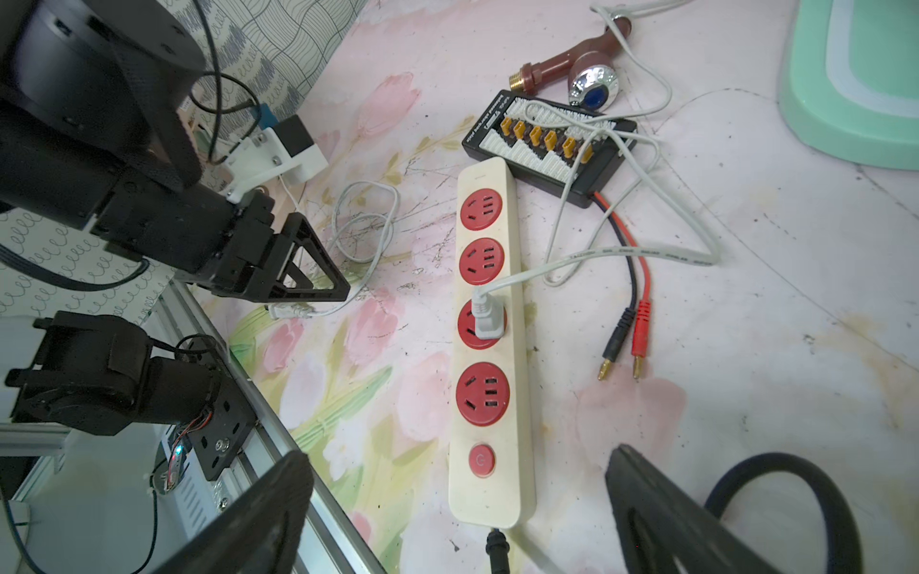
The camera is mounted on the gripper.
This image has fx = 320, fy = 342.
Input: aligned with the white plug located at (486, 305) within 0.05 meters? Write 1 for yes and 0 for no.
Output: 1
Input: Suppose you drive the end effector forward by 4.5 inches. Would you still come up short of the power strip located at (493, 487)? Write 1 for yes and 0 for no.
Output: 0
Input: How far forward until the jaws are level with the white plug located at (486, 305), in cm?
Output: Approx. 11 centimeters
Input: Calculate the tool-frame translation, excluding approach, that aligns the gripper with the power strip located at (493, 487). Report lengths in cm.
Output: Right 2 centimeters; down 9 centimeters
